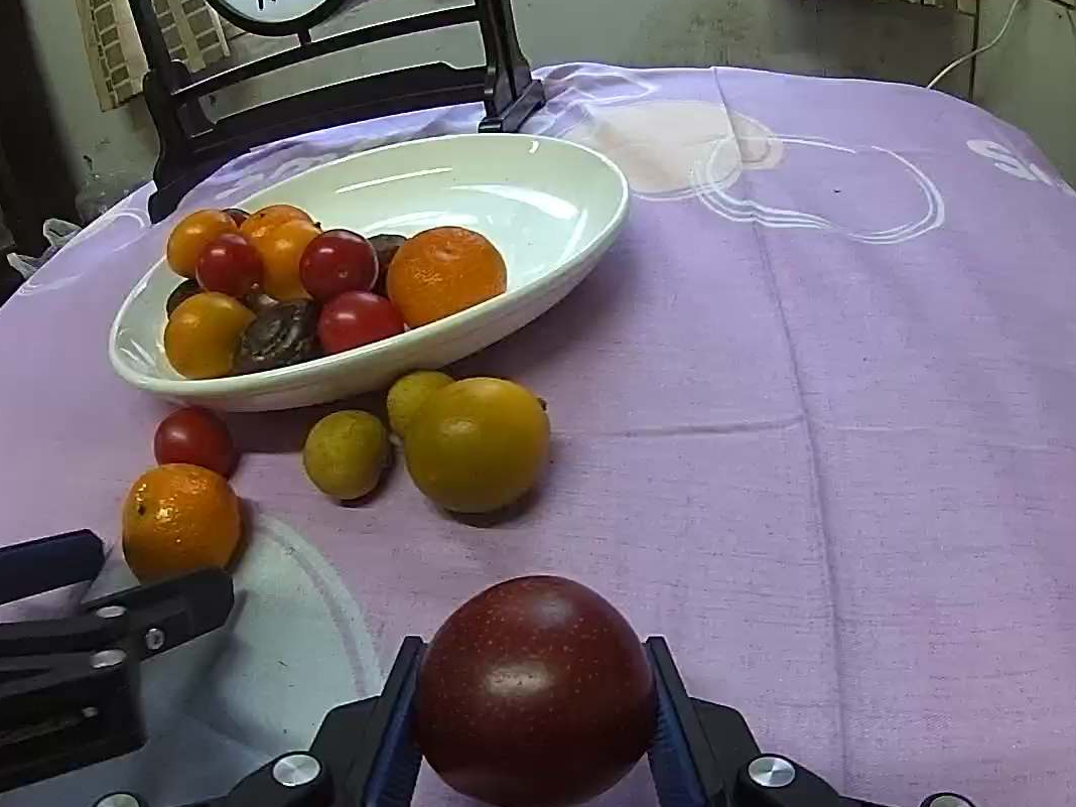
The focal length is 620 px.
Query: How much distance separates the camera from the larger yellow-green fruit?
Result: 160 mm
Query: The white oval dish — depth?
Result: 266 mm
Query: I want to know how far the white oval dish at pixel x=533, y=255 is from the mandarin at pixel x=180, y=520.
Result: 187 mm
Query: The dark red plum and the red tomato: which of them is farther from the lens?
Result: The red tomato
